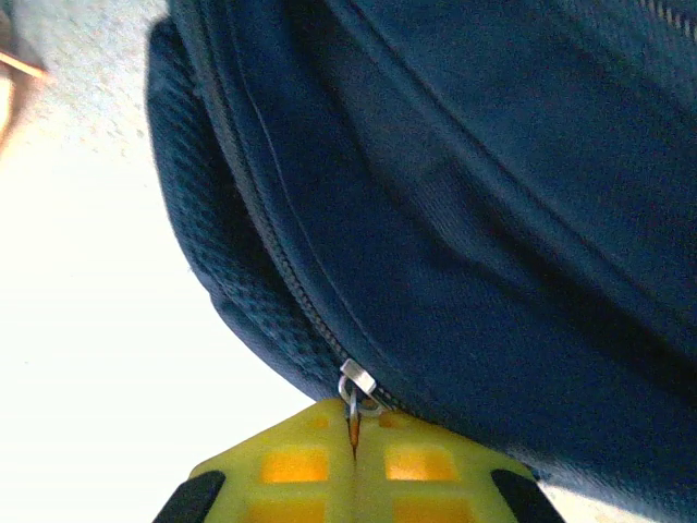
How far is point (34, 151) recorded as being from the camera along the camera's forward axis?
0.813 ft

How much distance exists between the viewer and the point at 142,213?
207 millimetres

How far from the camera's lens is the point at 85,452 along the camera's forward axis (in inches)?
8.16

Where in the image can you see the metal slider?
(357,381)

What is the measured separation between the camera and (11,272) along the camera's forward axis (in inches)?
9.66

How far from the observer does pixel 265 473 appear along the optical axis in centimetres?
6.7

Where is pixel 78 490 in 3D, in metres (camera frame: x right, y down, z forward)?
(-0.133, 0.110, 0.207)

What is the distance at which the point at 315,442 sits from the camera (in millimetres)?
71

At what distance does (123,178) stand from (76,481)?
0.152m

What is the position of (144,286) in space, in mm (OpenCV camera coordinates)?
(-98, 10, 202)

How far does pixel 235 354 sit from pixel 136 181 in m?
0.104

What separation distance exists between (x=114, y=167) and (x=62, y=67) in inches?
3.29

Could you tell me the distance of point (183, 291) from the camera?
0.631ft

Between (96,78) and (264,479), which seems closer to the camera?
(264,479)

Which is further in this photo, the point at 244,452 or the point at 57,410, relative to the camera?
the point at 57,410

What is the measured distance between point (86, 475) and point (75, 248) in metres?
0.114

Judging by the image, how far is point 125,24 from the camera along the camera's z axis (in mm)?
226
